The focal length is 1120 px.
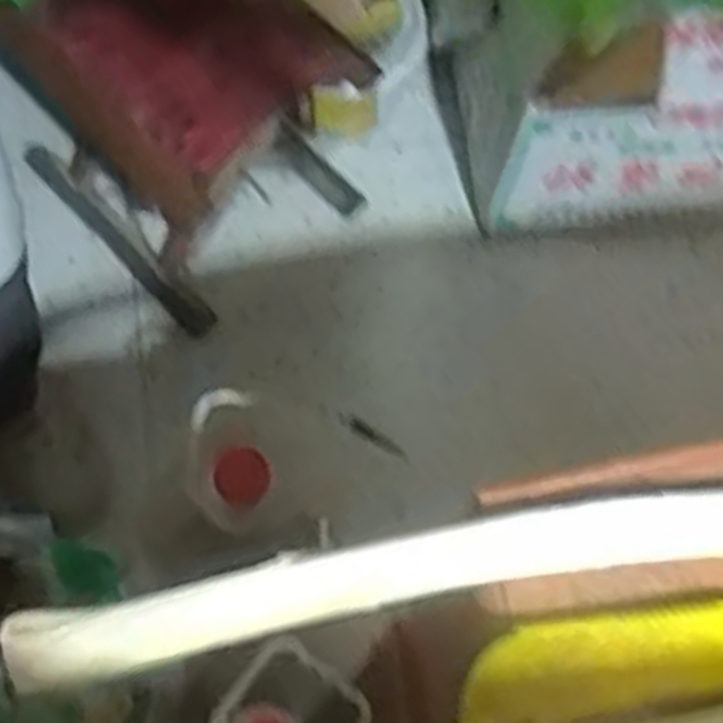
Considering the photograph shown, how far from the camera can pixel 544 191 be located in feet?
3.82

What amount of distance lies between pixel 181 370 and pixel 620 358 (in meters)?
0.47

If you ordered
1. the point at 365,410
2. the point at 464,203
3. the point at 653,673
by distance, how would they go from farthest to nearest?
the point at 464,203
the point at 365,410
the point at 653,673

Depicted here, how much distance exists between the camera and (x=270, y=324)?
119.1 cm

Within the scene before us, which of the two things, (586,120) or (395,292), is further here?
(395,292)

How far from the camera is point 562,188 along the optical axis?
1.16 meters

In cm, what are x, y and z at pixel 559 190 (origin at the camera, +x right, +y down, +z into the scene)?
(20.4, -17.7, 116.4)

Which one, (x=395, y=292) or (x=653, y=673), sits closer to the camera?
(x=653, y=673)

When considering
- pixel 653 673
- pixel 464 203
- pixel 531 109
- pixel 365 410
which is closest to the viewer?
pixel 653 673

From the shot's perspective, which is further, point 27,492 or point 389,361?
point 389,361

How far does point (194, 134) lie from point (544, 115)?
32.6 centimetres

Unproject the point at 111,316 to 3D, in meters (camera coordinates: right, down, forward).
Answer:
(-0.272, -0.049, 1.204)

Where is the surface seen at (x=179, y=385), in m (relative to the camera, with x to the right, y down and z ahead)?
(-0.192, 0.025, 1.169)

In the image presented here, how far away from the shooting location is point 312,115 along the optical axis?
50.08 inches

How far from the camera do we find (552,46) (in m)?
0.99

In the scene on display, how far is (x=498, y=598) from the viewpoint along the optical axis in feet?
1.40

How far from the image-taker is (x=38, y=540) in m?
0.81

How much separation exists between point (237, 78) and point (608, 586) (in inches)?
27.82

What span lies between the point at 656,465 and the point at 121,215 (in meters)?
0.87

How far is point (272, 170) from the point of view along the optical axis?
1.25m

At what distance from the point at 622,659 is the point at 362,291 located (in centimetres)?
85.5

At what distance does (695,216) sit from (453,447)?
0.41 metres

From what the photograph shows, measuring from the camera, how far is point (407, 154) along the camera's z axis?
1.29m
